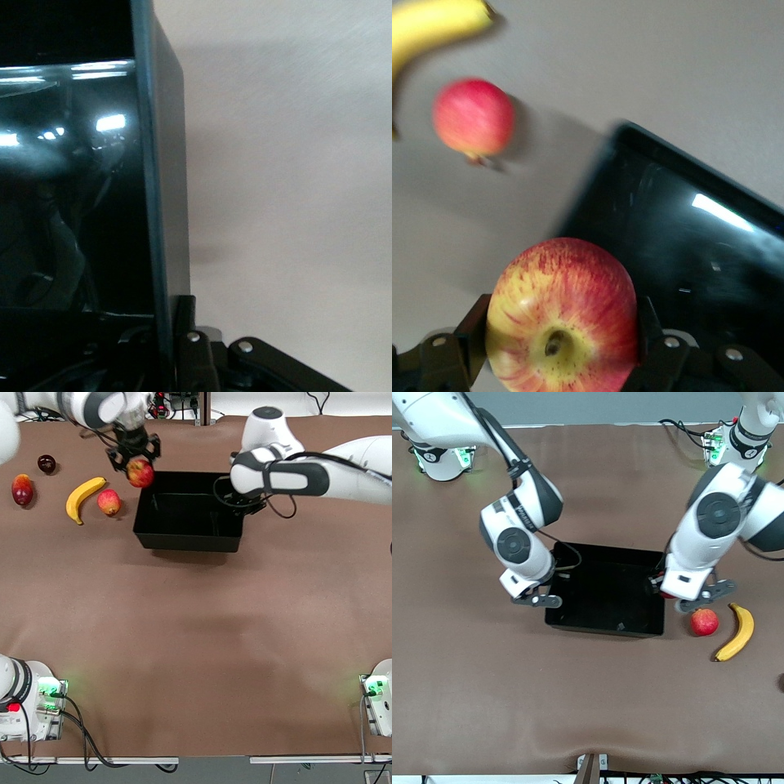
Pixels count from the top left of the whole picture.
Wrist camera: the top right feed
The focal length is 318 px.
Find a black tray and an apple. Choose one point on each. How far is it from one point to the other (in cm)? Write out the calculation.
Black tray: pixel (712, 244), depth: about 37.0 cm
Apple: pixel (563, 317), depth: about 12.9 cm
Offset in the image plane: about 15.9 cm
Depth offset = 37.0 - 12.9 = 24.1 cm
Total distance = sqrt(offset in the image plane^2 + depth offset^2) = sqrt(15.9^2 + 24.1^2) = 28.9 cm
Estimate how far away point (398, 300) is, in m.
0.419
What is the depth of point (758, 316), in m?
0.380
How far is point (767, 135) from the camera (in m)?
0.351
